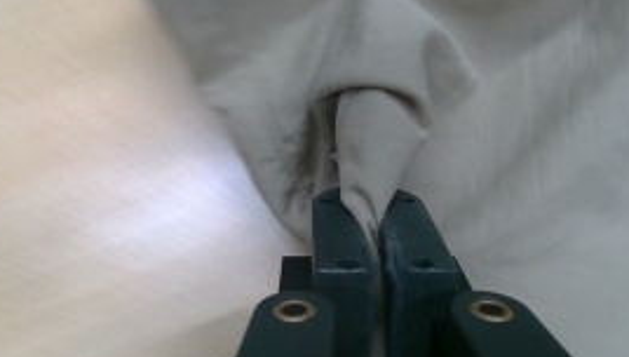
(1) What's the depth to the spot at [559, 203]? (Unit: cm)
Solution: Approx. 13.0 centimeters
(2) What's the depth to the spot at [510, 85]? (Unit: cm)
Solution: Approx. 14.1 centimeters
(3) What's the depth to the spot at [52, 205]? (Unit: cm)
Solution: Approx. 14.0 centimeters
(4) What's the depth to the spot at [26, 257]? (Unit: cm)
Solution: Approx. 13.6 centimeters
